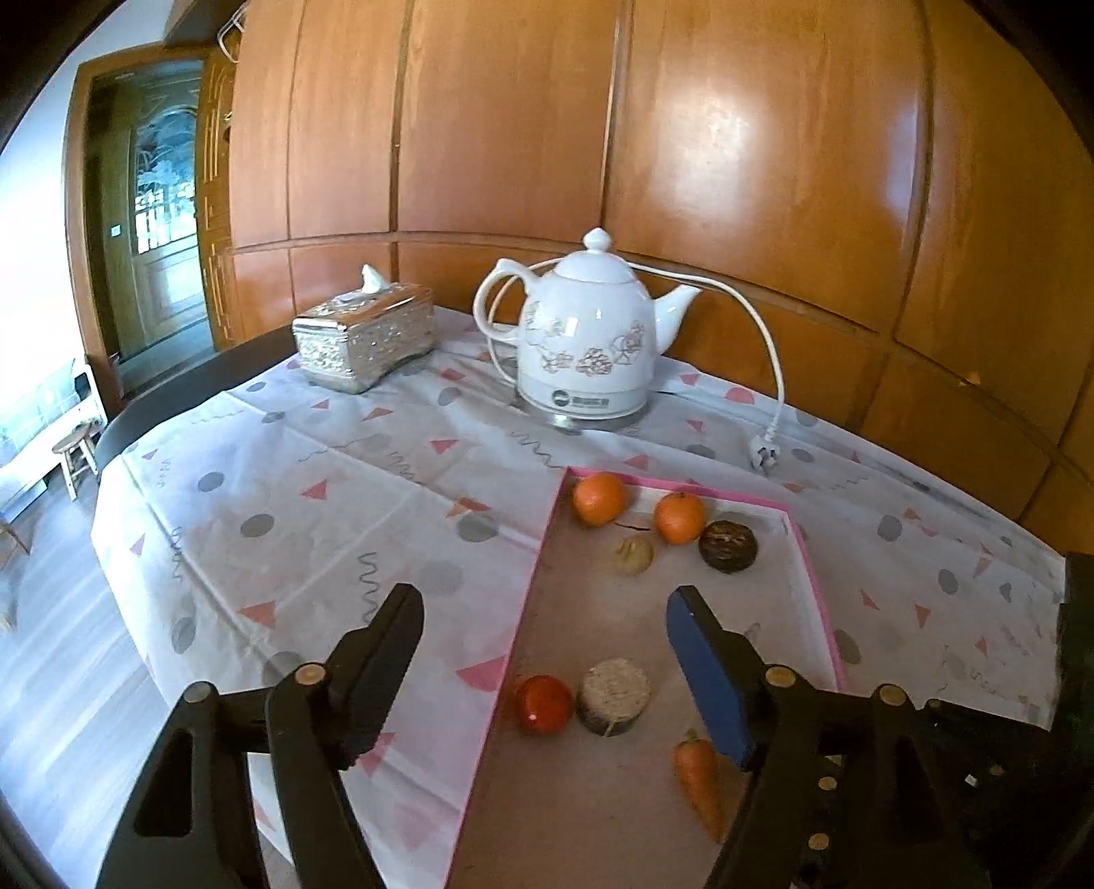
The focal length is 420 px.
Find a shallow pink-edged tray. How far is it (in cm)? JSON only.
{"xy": [813, 598], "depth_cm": 22.9}
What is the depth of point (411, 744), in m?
0.169
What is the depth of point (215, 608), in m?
0.209
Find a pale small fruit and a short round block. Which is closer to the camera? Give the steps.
Pale small fruit: pixel (633, 554), depth: about 27.0 cm
Short round block: pixel (614, 696), depth: about 17.5 cm
Compare the depths: 17.5 < 27.0
Answer: short round block
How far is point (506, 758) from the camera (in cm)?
16.8
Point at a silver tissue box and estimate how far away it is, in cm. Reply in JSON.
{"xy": [363, 339], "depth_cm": 44.3}
